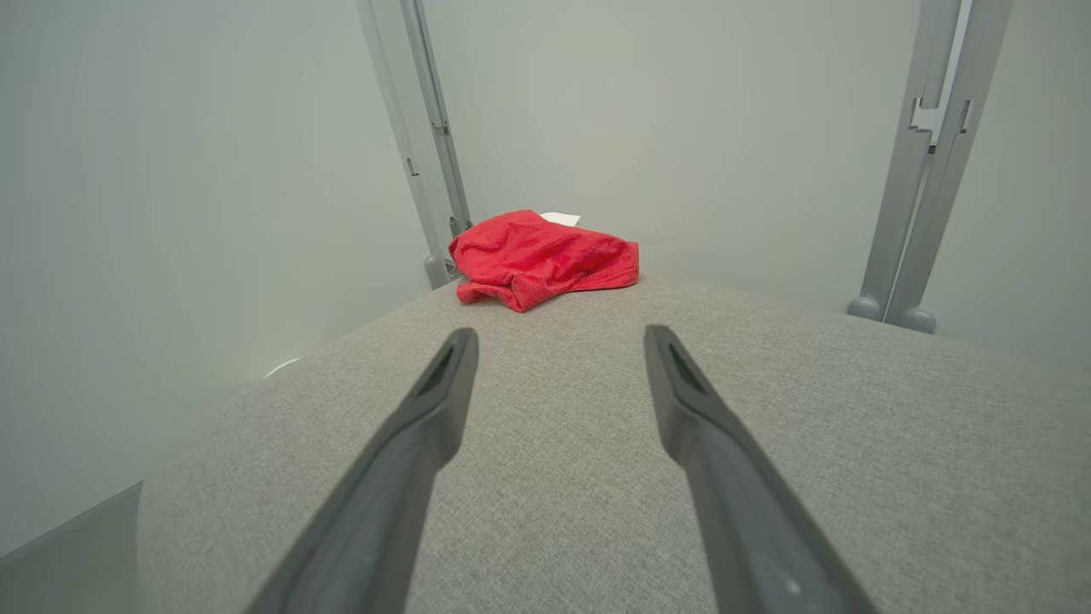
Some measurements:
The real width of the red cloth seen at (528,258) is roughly 17.5 centimetres.
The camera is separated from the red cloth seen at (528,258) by 47.6 centimetres.
